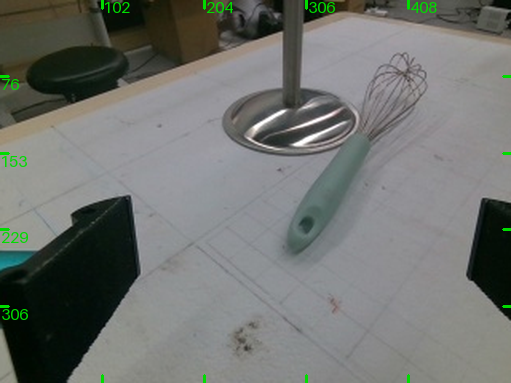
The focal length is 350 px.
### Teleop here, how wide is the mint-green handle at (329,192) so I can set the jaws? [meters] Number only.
0.024

